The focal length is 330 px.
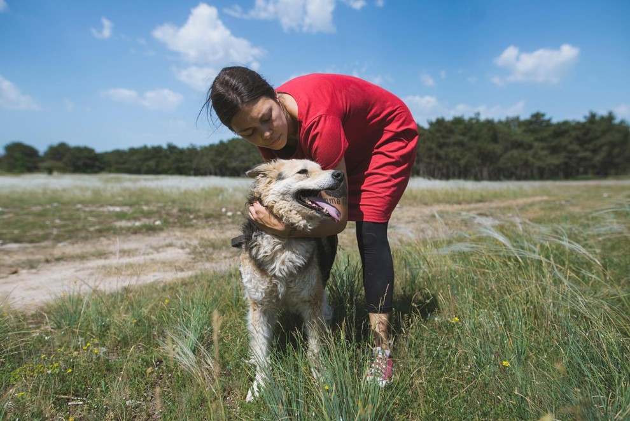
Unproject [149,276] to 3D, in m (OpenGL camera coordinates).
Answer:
(-2.67, -1.07, -5.39)

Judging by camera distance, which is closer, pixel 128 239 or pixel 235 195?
pixel 128 239

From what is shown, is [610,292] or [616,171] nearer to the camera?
[610,292]

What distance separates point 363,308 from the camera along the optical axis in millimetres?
3398

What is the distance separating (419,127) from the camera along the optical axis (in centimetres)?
6028

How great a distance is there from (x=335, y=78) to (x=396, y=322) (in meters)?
2.27

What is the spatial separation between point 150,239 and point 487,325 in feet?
26.0

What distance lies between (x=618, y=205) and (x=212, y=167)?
73.3m

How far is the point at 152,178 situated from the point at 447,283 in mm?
36542

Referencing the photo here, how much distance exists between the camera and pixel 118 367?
9.02 ft

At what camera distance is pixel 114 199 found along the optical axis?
15047 millimetres

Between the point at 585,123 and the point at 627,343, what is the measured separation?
74.1m

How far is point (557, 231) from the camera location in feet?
18.2

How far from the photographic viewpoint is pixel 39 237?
27.5 feet

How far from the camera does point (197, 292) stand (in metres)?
3.44

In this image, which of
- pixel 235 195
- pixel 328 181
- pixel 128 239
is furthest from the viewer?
pixel 235 195

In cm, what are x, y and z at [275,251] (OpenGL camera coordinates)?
(-31, -31, -257)

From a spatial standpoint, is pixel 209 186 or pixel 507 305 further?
pixel 209 186

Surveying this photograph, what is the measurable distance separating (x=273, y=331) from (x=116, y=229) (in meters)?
7.97

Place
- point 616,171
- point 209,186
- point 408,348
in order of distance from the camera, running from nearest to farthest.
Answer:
1. point 408,348
2. point 209,186
3. point 616,171

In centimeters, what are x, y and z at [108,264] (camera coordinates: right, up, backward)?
(-377, -99, -610)

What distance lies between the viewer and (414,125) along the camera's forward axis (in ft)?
9.23

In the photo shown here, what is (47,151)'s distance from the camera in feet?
243
